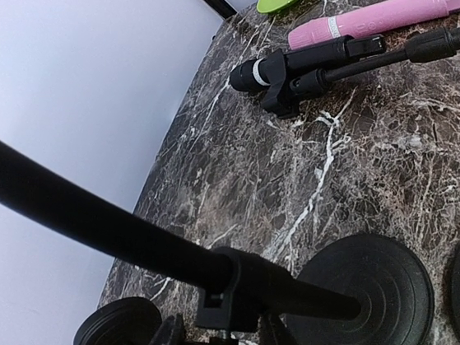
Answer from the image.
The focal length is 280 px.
Say how the jaws should travel, in their own frame, to arrive at the pink microphone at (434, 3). Round it.

Right by 22 centimetres, up by 17 centimetres, forward by 18 centimetres

